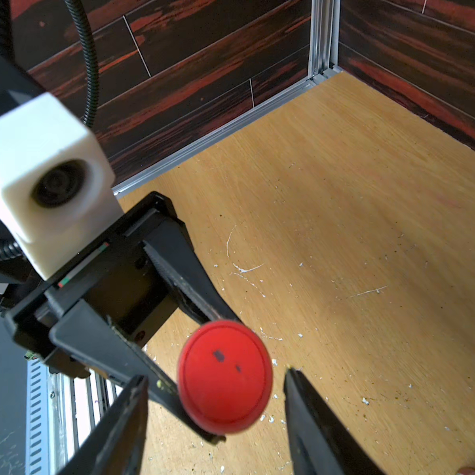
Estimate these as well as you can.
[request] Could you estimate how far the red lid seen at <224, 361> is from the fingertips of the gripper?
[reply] 1.1 cm
